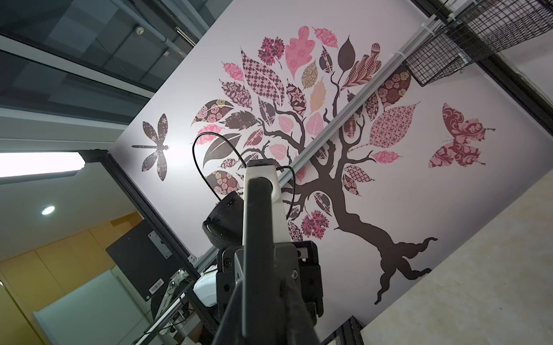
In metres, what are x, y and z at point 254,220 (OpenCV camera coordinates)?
(-0.008, 0.015, 0.086)

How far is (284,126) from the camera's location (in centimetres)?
76.0

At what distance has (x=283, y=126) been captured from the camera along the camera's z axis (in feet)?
2.494

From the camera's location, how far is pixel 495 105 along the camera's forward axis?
0.689 m

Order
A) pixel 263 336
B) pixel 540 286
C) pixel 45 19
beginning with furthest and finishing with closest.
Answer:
pixel 45 19 → pixel 540 286 → pixel 263 336

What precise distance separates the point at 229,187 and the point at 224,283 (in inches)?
22.64

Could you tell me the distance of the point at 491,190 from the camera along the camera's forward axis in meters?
0.707

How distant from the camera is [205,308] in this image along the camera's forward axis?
1.691 ft

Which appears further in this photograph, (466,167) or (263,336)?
(466,167)

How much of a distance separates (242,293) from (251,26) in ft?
2.701

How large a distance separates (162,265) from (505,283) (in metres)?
0.970

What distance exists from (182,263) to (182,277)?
0.426 feet

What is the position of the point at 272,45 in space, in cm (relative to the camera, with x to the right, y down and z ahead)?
(-1.5, -38.0, 74.2)

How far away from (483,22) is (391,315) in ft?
2.392

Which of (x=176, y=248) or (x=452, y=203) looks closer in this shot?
(x=452, y=203)

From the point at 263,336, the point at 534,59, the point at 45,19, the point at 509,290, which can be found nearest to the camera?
the point at 263,336

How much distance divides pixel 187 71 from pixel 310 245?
2.421ft

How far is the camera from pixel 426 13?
0.675 metres

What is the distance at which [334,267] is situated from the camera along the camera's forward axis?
0.782m

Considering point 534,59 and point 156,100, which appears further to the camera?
point 156,100

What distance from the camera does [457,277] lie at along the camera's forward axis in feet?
1.974

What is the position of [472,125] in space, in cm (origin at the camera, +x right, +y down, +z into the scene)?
(54.9, -12.7, 70.0)

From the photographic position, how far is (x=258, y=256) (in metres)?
0.079
